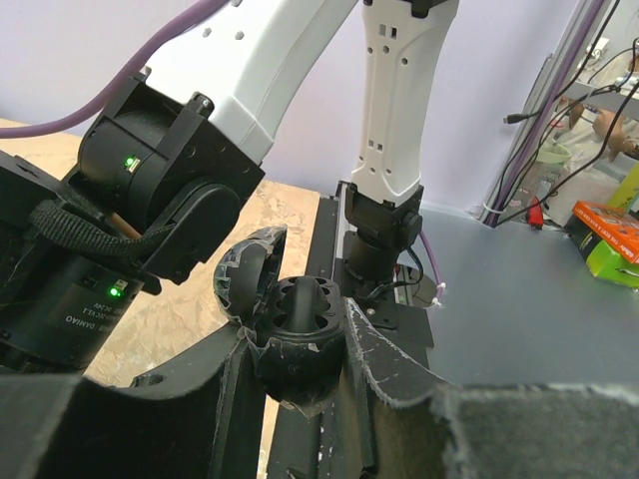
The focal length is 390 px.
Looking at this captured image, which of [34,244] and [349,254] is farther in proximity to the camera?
[349,254]

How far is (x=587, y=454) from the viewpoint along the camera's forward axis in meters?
0.030

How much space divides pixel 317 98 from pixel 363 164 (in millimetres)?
342

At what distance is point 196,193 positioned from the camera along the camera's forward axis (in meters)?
0.176

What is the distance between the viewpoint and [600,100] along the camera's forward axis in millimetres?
651

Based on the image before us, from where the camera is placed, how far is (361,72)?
26.24 inches

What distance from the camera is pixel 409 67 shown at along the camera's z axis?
31.8 cm

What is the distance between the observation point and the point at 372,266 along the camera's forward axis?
0.494m

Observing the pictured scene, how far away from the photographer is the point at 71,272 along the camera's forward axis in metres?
0.164

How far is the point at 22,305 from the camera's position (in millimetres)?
161

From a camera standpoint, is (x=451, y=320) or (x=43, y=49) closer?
(x=451, y=320)

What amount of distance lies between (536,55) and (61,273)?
0.726m

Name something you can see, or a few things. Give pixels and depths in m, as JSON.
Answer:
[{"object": "black rounded shell", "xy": [301, 365], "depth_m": 0.096}]

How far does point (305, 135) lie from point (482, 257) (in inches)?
15.22

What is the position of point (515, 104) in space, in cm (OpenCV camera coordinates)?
(33.0, -24.0, 67.1)

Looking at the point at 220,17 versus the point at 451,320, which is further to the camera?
the point at 451,320

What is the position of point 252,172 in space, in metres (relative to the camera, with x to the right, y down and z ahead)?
(-0.039, -0.038, 0.208)

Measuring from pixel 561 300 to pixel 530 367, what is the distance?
192 mm
